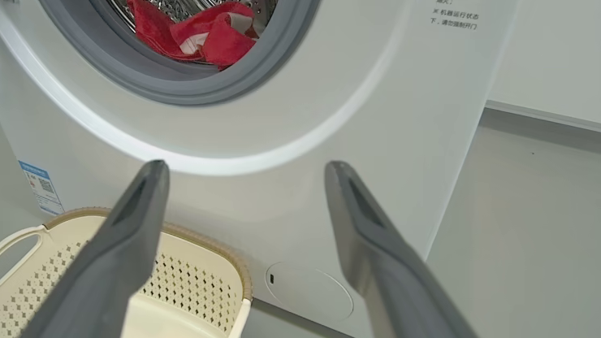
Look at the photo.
Under 80 cm from the camera, the surface at column 187, row 34?
1) Yes
2) No

1) Yes

Determine the additional camera distance of the surface at column 518, row 263 over the surface at column 471, row 33.
1) 40 cm
2) 19 cm

1) 40 cm

How far does the surface at column 121, row 245 lie from the point of view of this shot?
1) 3 cm
2) 5 cm
3) 7 cm
4) 2 cm

3) 7 cm

depth of the surface at column 550, row 233
1) 39 cm
2) 72 cm

2) 72 cm

Please tell me the depth of the surface at column 499, row 274 as seen from the camera.
1) 373 cm
2) 64 cm
3) 208 cm
4) 116 cm

2) 64 cm

More than 20 cm between the camera and the surface at column 374, row 82?
1) No
2) Yes

2) Yes

